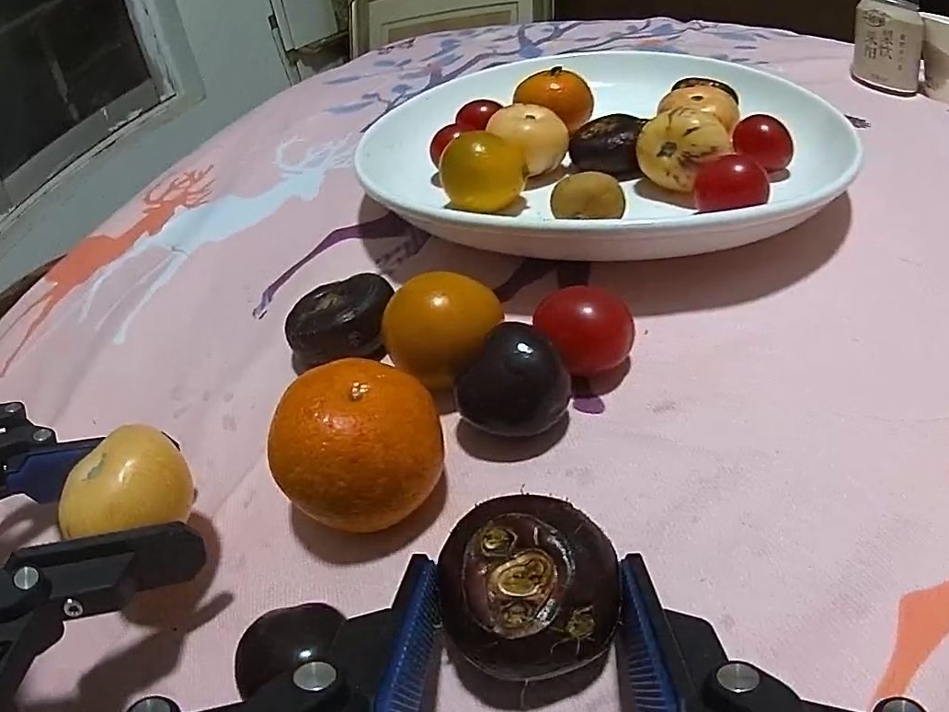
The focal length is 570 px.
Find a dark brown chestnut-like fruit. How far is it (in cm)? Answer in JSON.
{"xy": [527, 570], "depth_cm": 10.9}
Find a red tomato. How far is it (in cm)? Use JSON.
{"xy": [588, 326], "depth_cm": 16.4}
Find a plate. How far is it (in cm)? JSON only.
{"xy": [629, 80], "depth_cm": 32.8}
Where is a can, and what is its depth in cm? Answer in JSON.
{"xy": [890, 27], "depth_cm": 31.6}
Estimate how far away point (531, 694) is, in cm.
11.8
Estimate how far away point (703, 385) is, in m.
0.17
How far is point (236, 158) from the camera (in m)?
0.39
